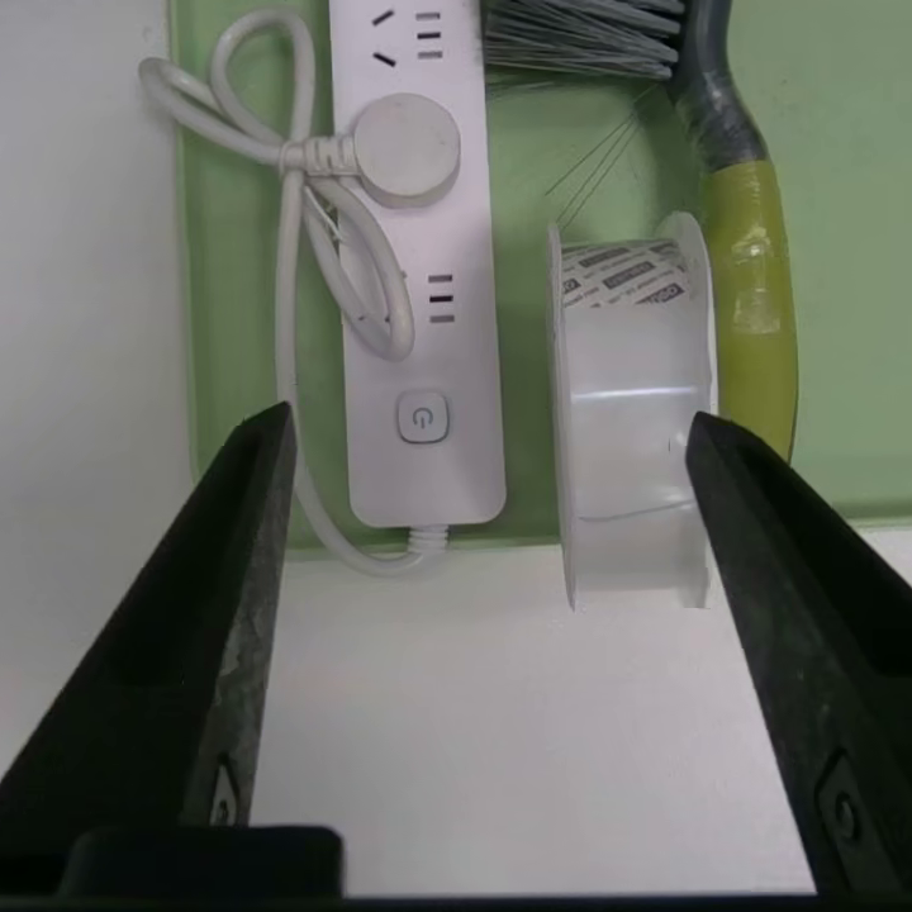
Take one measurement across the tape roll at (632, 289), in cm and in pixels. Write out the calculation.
Physical span: about 8.6 cm
Opposite edges: (630, 242), (640, 592)
Span in the image = sqrt((640 - 630)^2 + (592 - 242)^2) = 350 px
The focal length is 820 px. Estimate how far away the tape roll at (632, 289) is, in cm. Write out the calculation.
Distance from the camera = focal length * physical span / span in the image = 820 * 8.6 / 350 = 20.1 cm
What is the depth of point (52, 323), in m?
0.304
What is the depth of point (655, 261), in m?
0.198
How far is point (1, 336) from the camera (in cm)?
30.6
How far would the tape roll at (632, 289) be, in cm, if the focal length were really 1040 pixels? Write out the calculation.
Distance from the camera = focal length * physical span / span in the image = 1040 * 8.6 / 350 = 25.6 cm
